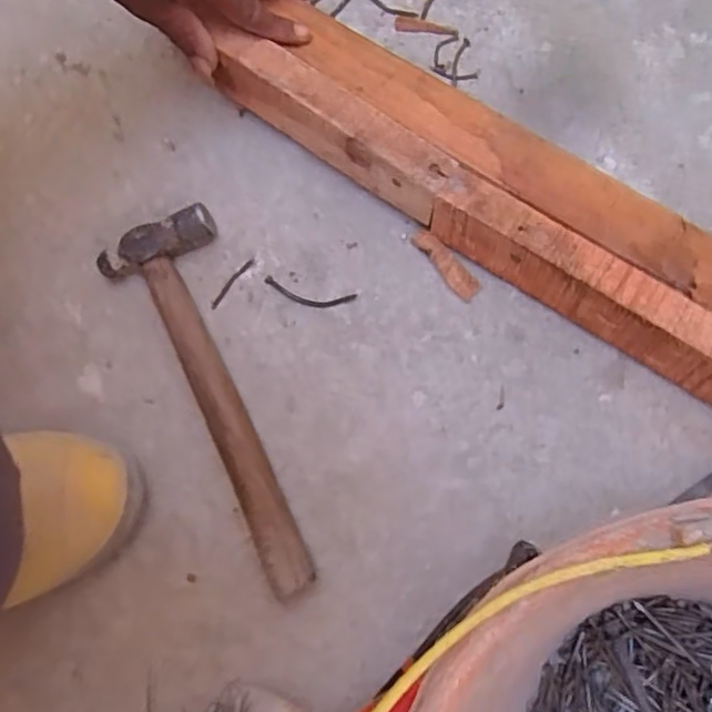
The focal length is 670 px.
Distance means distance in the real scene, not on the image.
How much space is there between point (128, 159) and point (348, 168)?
0.638ft

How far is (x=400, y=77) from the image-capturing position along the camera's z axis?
0.48 metres

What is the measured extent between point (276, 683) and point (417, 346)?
0.24 m

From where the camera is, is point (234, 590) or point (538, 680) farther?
point (234, 590)

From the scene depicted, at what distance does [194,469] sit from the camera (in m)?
0.52

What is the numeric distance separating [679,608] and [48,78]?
2.092 ft

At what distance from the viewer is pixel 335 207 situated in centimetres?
52.5

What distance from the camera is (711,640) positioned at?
0.42 meters

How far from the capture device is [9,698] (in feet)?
1.67

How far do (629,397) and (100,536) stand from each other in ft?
1.19

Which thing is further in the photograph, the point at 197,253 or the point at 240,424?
the point at 197,253

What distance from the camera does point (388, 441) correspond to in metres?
0.49

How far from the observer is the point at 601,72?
0.50 m

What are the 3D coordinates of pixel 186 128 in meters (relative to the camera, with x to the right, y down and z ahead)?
(-0.138, -0.192, 0.556)

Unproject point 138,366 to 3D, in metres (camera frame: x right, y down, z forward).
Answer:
(-0.159, 0.003, 0.536)

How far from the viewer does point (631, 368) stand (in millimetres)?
470

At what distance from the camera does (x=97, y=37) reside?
1.930ft

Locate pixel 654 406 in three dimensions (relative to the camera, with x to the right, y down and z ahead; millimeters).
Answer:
(216, 35, 463)

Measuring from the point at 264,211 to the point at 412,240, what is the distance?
0.398 feet

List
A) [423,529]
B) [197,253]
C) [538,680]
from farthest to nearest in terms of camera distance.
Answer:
[197,253] > [423,529] > [538,680]

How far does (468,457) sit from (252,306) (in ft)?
0.65

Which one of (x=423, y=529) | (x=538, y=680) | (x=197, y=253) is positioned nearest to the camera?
(x=538, y=680)
